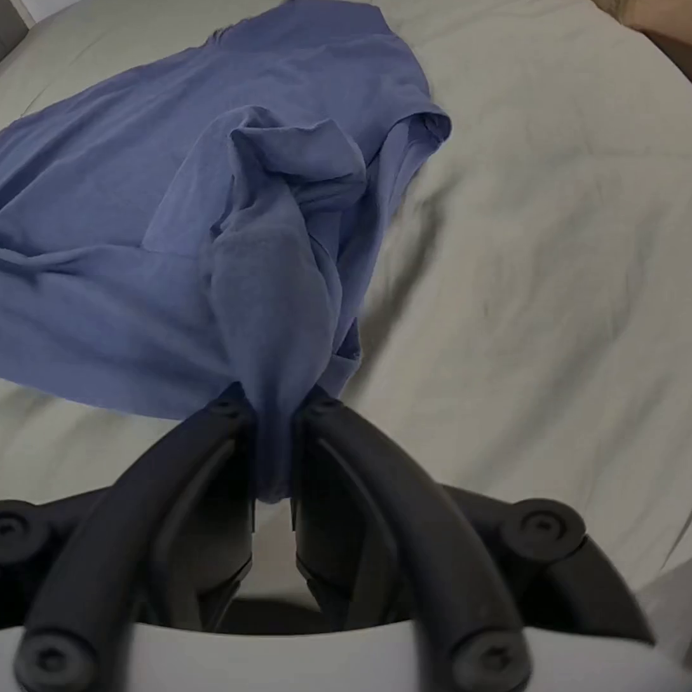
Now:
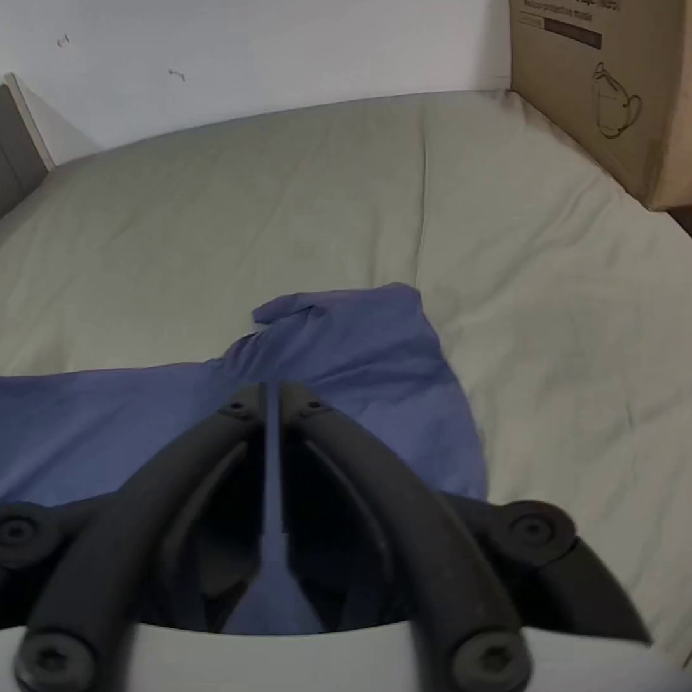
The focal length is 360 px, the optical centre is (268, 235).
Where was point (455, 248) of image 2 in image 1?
[405, 9]
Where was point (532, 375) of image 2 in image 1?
[475, 92]
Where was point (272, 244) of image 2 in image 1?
[231, 19]
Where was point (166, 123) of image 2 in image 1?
out of view
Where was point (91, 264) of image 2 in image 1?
[66, 69]
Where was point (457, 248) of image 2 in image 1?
[407, 9]
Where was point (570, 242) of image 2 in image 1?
[527, 19]
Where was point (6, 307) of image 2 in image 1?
out of view
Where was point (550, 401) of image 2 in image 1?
[496, 114]
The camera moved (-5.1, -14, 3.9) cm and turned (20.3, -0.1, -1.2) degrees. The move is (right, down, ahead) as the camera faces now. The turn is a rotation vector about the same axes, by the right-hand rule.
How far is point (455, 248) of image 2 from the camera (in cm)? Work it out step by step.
Same point in image 1: (405, 9)
Lens distortion: too large to triangulate
Depth: about 38.4 cm
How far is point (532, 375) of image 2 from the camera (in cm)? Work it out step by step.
Same point in image 1: (475, 92)
Lens distortion: too large to triangulate
Depth: about 24.1 cm
